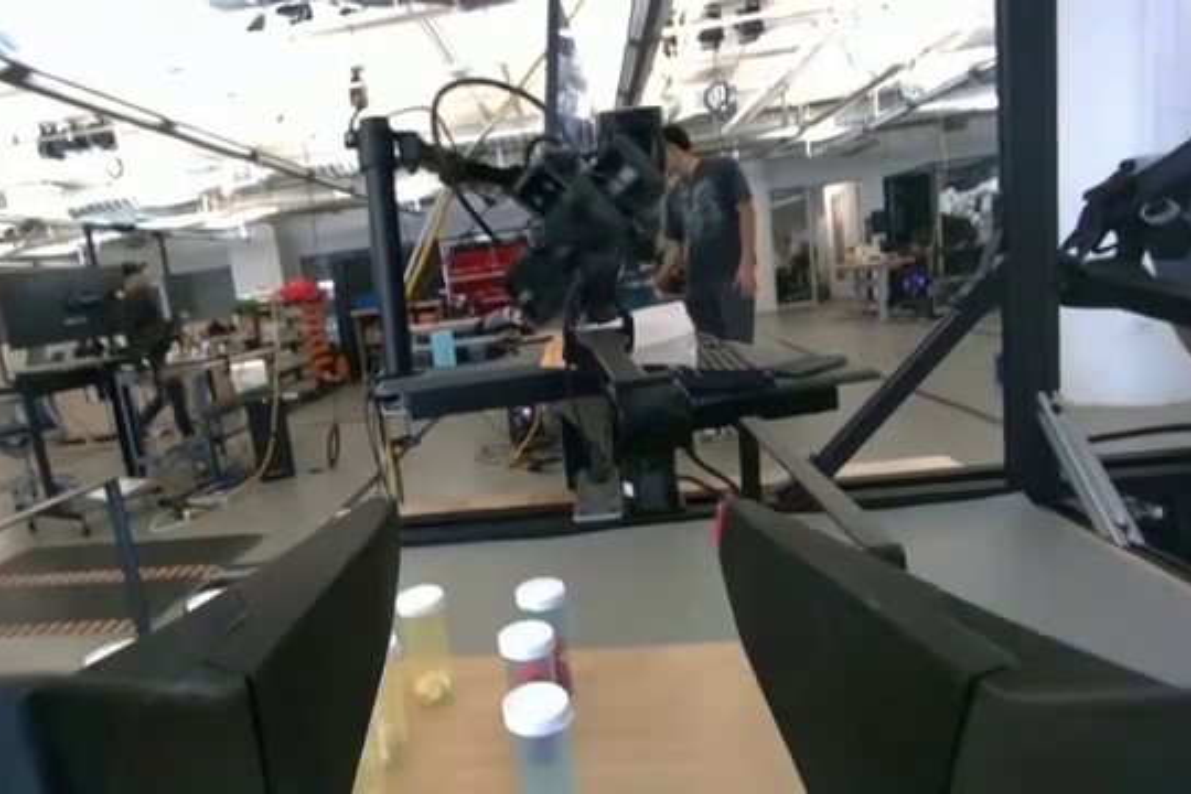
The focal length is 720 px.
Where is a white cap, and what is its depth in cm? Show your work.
Pixel: (539, 713)
Edge pixels: (503, 710), (572, 710)
Span in the image = 572 − 503 = 69 px
Real span ≈ 2.5 cm
Distance from the camera = focal length × real span ÷ span in the image = 720 × 2.5 ÷ 69 = 26.1 cm
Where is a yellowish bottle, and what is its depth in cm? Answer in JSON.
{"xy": [420, 605], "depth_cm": 37.0}
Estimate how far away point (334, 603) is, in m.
0.076
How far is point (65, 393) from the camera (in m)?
3.661
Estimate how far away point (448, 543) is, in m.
0.684
